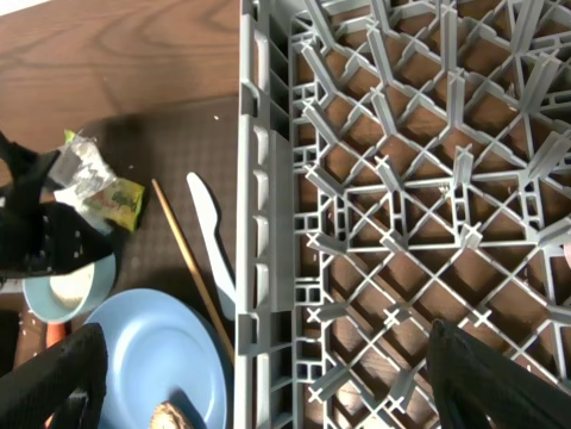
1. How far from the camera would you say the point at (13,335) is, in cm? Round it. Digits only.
51
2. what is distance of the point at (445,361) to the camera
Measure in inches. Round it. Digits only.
4
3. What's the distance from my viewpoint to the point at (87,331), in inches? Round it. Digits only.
4
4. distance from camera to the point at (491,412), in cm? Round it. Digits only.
8
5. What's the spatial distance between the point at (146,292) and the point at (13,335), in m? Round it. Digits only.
0.28
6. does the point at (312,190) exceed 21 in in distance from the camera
no
